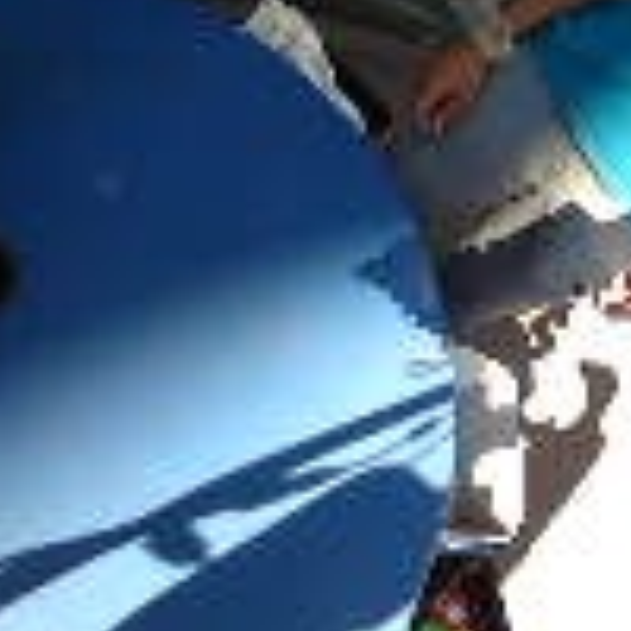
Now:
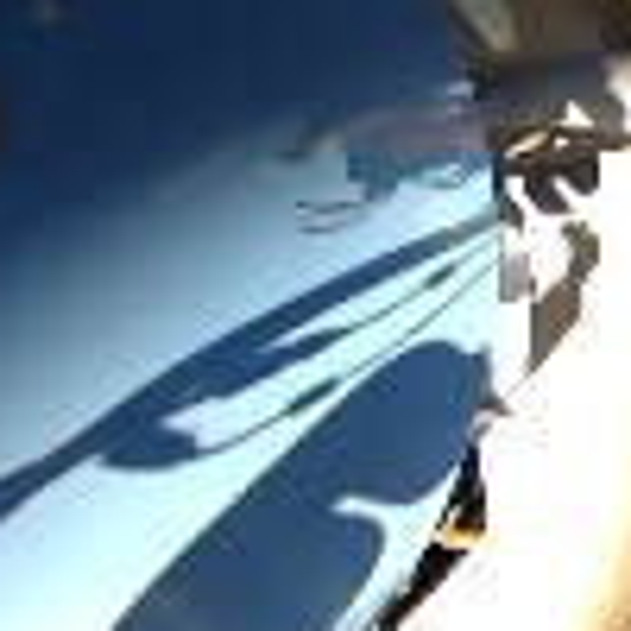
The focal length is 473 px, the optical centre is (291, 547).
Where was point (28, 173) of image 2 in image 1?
[44, 315]
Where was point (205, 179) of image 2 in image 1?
[177, 323]
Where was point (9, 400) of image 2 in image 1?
[13, 476]
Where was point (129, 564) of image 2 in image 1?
[95, 623]
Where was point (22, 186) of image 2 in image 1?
[39, 324]
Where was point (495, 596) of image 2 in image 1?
out of view
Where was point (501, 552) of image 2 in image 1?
out of view
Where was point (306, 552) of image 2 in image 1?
out of view
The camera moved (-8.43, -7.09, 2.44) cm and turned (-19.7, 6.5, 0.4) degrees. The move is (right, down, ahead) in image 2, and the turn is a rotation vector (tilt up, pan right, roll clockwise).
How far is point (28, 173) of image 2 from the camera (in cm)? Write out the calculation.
In image 1: (44, 315)
Lens distortion: too large to triangulate
Depth by eye: about 20.3 cm
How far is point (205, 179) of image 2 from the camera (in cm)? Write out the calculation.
In image 1: (177, 323)
Lens distortion: too large to triangulate
Depth by eye: about 26.3 cm
